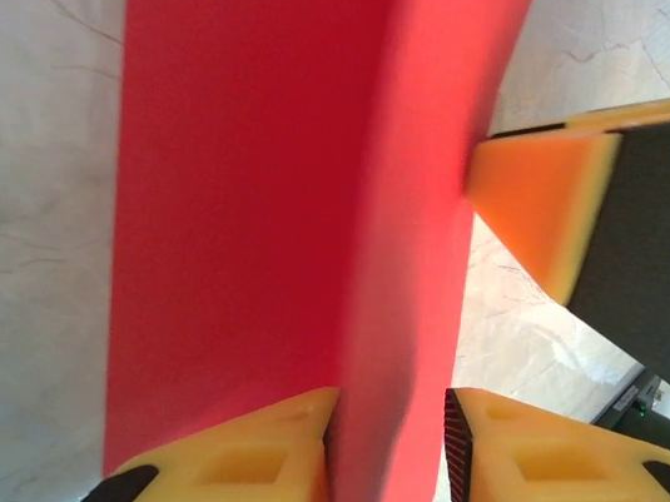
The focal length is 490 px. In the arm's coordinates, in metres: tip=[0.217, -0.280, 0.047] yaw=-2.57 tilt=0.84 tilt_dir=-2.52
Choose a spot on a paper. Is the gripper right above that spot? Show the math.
Paper: at (251, 175)
Where the gripper would land: (297, 345)
Gap right in the picture ~ -0.013 m
Gap up in the picture ~ 0.045 m
Picture right, in the arm's axes = (cos(yaw), sin(yaw)) = (cos(-2.57), sin(-2.57)) = (-0.841, -0.541)
Picture up, in the arm's axes = (-sin(yaw), cos(yaw)) = (0.541, -0.841)
Move = gap right * picture right + gap up * picture up = -0.013 * (-0.841, -0.541) + 0.045 * (0.541, -0.841) = (0.035, -0.031) m
Goal = tip + move = (0.217, -0.280) + (0.035, -0.031) = (0.252, -0.311) m
Length of the move = sqrt(0.035**2 + (-0.031)**2) = 0.047 m
Lined up (within 0.02 m)? 0.047 >= 0.02, so no
